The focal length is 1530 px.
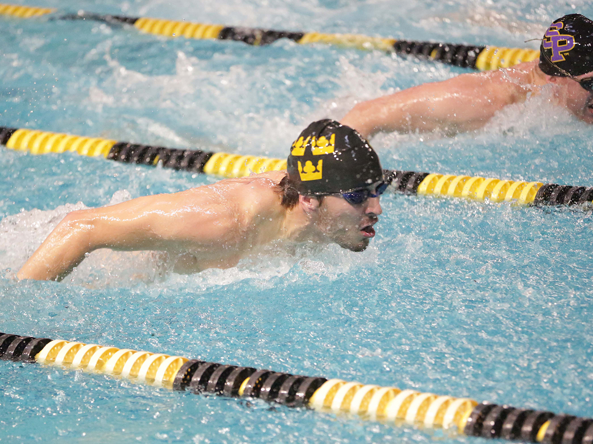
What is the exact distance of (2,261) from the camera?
6.94 meters

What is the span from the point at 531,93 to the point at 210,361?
3475 millimetres

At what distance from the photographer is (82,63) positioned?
38.1ft

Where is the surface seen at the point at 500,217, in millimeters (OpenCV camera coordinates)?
(958, -21, 7205)

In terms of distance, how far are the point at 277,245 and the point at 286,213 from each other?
275 mm

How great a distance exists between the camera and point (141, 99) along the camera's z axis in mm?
10432

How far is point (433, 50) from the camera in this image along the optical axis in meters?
11.0

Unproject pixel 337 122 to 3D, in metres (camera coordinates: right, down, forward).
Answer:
(0.15, -0.36, 5.57)

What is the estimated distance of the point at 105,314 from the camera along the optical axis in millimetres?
6026

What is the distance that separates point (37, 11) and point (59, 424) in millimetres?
9221

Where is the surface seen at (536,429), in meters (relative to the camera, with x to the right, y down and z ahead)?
(0.66, 0.57, 4.22)

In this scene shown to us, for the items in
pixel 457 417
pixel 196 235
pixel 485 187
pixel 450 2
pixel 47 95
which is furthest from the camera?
pixel 450 2

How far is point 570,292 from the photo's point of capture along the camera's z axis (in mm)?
5889

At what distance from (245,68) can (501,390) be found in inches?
261

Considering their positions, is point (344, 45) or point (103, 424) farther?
point (344, 45)

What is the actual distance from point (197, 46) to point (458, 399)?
25.8ft

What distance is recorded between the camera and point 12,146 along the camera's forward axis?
30.3 feet

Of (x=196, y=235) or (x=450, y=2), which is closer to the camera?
(x=196, y=235)

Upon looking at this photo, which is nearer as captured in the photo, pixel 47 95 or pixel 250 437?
pixel 250 437

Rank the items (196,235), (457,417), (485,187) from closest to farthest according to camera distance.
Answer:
(457,417)
(196,235)
(485,187)

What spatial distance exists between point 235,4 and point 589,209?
23.2 ft

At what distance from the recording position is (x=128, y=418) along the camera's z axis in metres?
4.88

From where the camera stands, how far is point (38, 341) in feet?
17.8
